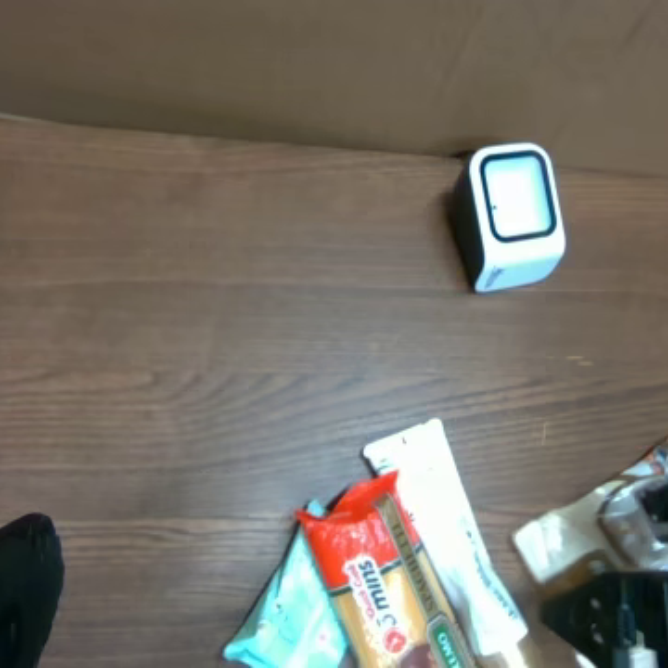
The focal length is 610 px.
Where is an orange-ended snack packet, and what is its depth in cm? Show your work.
Location: (390, 603)
Opposite edges: (334, 608), (432, 567)
Apparent size = √((432 − 334)² + (608 − 567)²) = 106 px
Physical size ≈ 8.1 cm
Distance = focal length × physical size / apparent size = 610 × 8.1 / 106 = 46.6 cm
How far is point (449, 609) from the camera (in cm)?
46.8
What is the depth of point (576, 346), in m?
0.622
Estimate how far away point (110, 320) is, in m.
0.535
